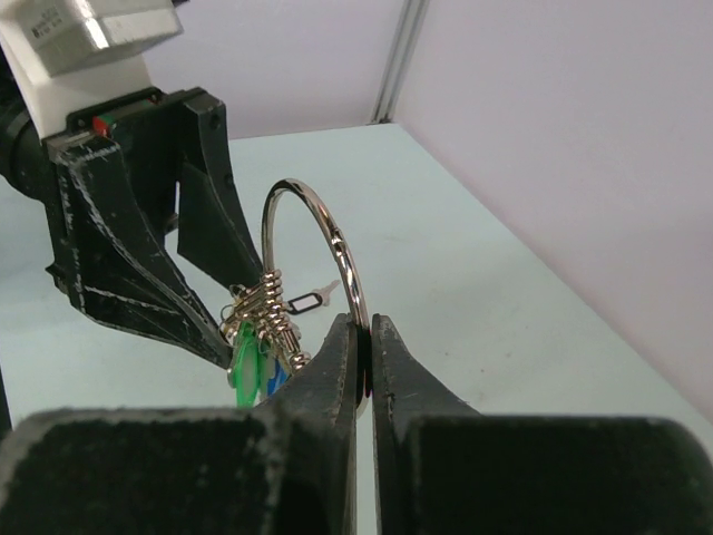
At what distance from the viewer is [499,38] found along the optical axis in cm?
73.9

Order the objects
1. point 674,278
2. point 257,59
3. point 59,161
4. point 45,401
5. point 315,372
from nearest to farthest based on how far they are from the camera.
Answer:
point 315,372 < point 59,161 < point 45,401 < point 674,278 < point 257,59

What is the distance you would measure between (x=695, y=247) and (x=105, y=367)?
68.5 cm

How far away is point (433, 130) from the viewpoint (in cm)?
90.3

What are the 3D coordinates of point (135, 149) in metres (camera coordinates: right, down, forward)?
(-0.101, -0.054, 0.220)

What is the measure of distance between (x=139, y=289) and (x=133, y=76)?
0.099m

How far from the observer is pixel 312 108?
3.011 ft

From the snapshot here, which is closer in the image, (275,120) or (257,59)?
(257,59)

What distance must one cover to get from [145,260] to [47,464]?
200mm

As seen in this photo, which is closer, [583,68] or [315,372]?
[315,372]

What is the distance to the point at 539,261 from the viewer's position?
757mm

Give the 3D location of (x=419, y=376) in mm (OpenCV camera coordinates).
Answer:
(12, 21, 94)

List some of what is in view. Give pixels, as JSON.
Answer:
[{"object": "silver keyring", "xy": [323, 221]}]

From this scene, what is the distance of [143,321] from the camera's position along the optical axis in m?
0.248

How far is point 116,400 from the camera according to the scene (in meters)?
0.447

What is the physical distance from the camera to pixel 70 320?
0.493 meters

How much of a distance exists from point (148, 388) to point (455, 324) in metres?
0.364

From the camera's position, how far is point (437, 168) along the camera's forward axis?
88.1 centimetres
